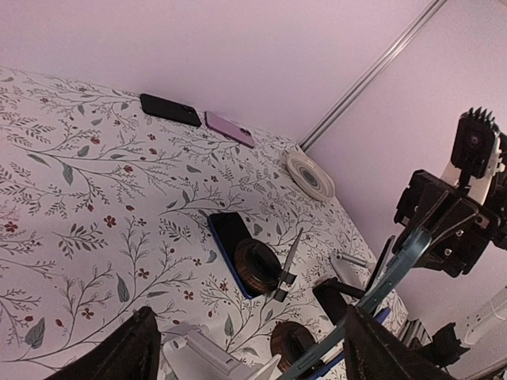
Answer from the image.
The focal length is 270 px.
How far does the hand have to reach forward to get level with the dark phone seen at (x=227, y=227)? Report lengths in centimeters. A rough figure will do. About 29 cm.
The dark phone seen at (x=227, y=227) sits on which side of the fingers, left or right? Left.
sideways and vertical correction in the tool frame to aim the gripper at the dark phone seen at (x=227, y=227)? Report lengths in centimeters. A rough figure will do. 4 cm left, then 16 cm down.
